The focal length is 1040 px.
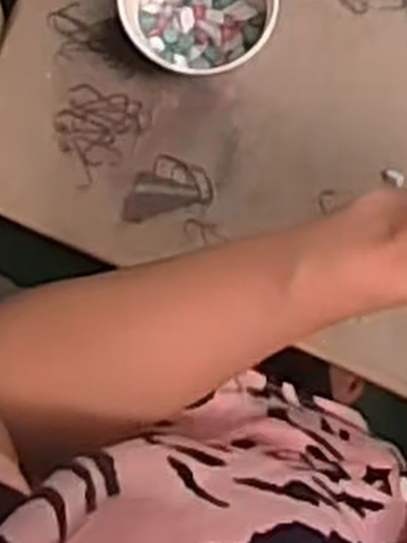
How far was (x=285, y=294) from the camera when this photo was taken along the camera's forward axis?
40.0 centimetres

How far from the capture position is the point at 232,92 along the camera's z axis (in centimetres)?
66.9

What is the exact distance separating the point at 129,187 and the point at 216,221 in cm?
6.1

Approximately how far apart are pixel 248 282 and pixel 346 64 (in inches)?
12.02

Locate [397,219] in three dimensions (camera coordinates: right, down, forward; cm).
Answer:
(7.4, -2.0, 39.5)

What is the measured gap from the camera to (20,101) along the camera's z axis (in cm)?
67.6

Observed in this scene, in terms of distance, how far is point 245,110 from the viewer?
2.197ft

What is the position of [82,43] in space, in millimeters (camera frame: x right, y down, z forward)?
(-80, -150, 675)

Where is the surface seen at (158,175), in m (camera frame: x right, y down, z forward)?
(-0.029, -0.063, 0.676)

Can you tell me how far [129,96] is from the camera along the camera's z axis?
0.674 m

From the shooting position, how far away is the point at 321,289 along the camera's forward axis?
15.67 inches

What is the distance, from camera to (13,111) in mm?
677

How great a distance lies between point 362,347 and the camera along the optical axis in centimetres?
65.7

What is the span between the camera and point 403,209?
396 mm

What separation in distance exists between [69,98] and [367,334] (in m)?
0.243
